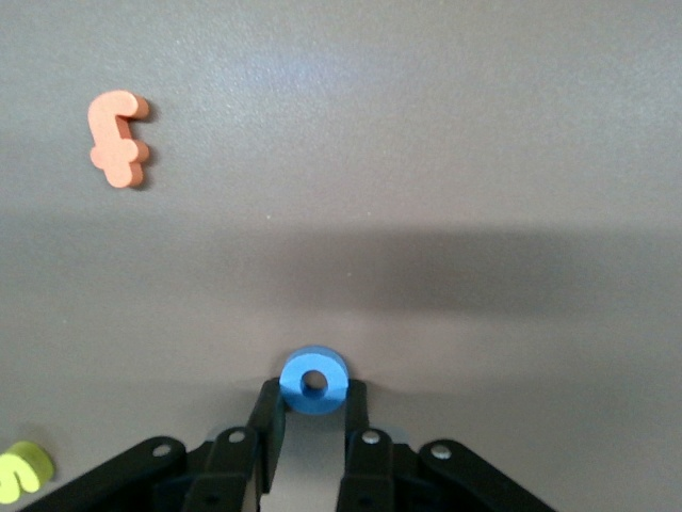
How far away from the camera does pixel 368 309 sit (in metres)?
0.151

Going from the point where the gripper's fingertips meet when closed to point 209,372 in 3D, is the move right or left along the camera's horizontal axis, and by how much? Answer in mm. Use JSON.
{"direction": "left", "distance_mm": 41}

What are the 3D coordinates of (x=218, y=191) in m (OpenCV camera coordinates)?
(-0.044, -0.023, 0.146)

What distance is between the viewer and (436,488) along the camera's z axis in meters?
0.103

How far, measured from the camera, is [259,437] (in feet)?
0.402

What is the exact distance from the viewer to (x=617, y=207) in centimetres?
13.9

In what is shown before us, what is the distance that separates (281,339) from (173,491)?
6.2 cm

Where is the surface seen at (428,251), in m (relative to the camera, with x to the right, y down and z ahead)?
(0.030, -0.002, 0.145)

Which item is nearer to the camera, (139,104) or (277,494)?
(139,104)

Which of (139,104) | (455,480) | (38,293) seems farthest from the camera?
(38,293)

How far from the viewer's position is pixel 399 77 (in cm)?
13.5

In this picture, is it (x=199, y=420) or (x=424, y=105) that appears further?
(x=199, y=420)

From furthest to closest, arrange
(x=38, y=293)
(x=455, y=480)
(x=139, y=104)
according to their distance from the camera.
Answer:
(x=38, y=293)
(x=139, y=104)
(x=455, y=480)

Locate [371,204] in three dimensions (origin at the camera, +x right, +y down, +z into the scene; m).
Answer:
(0.010, -0.019, 0.144)

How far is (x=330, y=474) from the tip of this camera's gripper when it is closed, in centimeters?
2.8

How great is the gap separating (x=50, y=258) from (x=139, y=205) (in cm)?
4.2

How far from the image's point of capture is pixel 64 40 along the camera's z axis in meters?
0.139

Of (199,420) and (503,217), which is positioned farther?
(199,420)

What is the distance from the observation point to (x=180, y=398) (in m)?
0.162

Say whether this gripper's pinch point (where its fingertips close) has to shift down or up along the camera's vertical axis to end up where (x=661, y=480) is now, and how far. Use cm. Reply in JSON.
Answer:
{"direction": "down", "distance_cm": 2.5}

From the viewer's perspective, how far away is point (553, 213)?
141mm

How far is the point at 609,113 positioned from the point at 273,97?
0.364 ft

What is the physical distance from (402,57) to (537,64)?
0.044 meters

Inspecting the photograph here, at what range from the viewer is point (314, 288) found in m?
0.150

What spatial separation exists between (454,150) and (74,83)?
0.437 ft

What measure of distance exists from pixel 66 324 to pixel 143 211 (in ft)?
0.185

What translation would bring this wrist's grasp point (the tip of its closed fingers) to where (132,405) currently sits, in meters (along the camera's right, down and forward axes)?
(-0.074, 0.000, 0.000)
